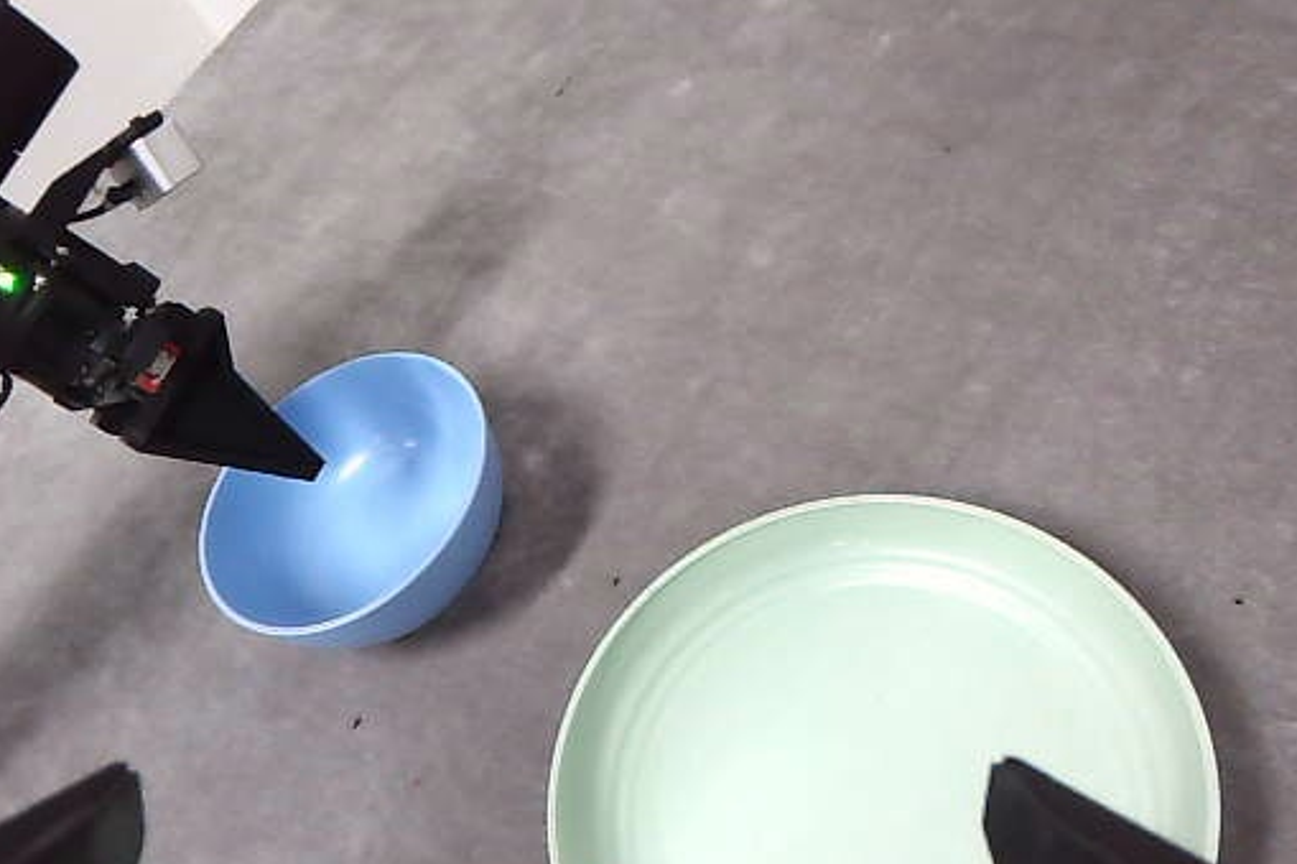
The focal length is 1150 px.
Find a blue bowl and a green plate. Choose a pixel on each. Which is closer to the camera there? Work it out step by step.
Blue bowl: at (352, 556), depth ~ 50.8 cm
Green plate: at (788, 722), depth ~ 39.1 cm
Compare the depths: 39.1 < 50.8
Answer: green plate
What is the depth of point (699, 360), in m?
0.497
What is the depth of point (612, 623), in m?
0.446
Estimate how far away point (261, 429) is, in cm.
47.8
